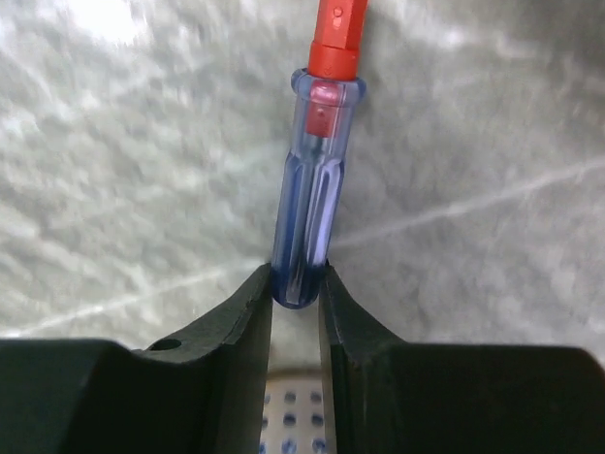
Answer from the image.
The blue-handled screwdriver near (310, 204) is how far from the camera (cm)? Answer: 11.9
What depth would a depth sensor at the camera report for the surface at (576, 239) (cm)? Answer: 15.0
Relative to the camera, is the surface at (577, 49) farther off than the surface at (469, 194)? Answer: Nope
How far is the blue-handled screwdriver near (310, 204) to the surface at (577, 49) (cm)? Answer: 9.2
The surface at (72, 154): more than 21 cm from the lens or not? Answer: Nope
